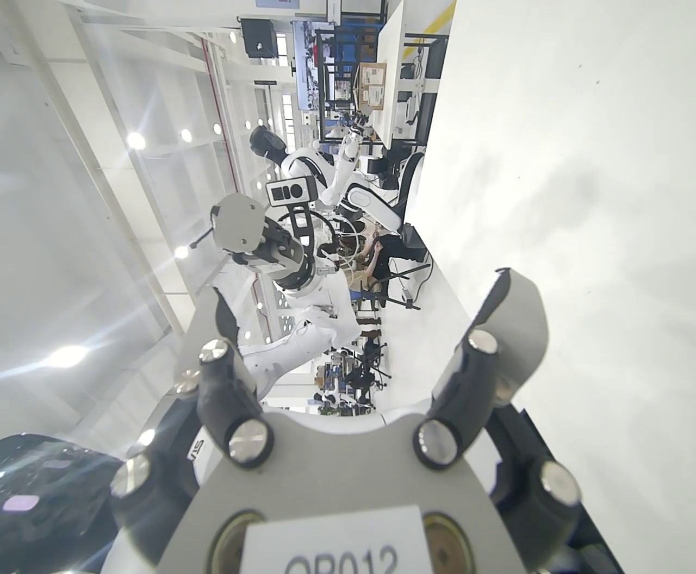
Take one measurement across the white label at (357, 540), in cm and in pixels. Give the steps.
Real size ≈ 3.2 cm
Edges: (244, 540), (425, 540)
Size in pixels = 425 - 244 = 181 px
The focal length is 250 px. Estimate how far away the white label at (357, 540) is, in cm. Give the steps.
Distance from the camera = focal length · real size / size in pixels = 250 · 3.2 / 181 = 4.4 cm
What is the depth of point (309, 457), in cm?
5.5
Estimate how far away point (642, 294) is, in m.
0.157
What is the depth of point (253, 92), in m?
5.064
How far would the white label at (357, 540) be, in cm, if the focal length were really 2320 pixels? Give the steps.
Distance from the camera = focal length · real size / size in pixels = 2320 · 3.2 / 181 = 41.0 cm
